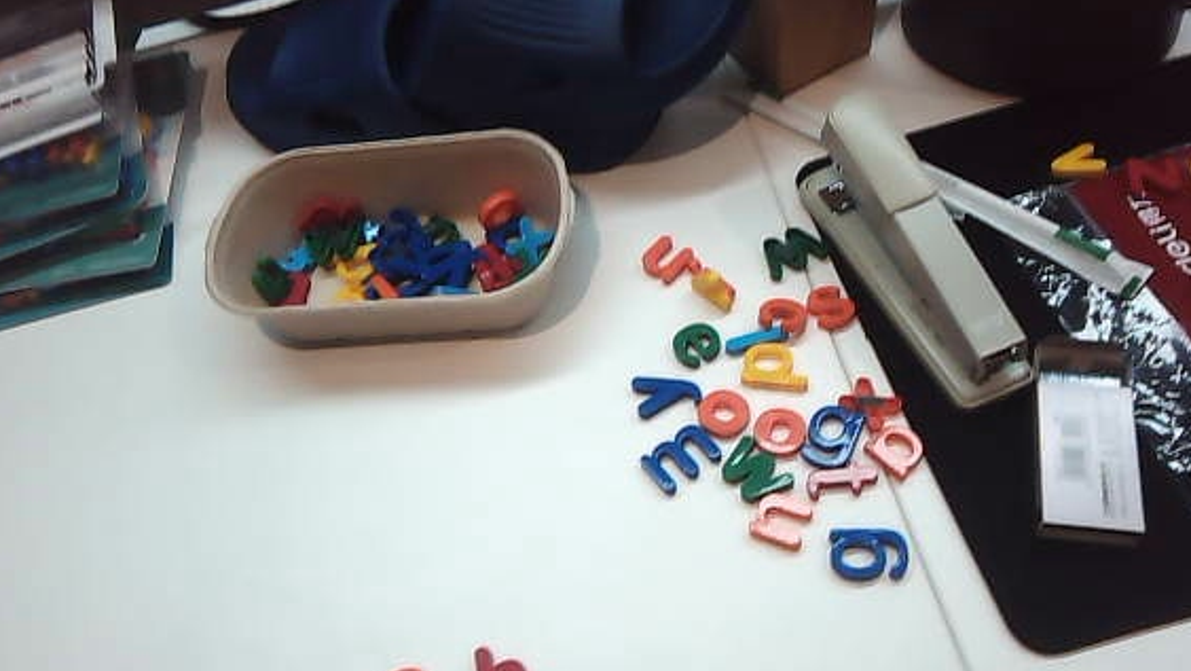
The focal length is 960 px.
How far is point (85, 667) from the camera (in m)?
0.44
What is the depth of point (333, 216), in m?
0.54
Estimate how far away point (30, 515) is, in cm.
49.3
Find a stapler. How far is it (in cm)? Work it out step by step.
Position in the image: (874, 202)
Edges: (825, 128), (1002, 394)
Apparent span = √((1002 - 825)² + (394 - 128)²) = 320 px
True span ≈ 15.0 cm
Distance = focal length × true span / apparent span = 960 × 15.0 / 320 = 45.0 cm
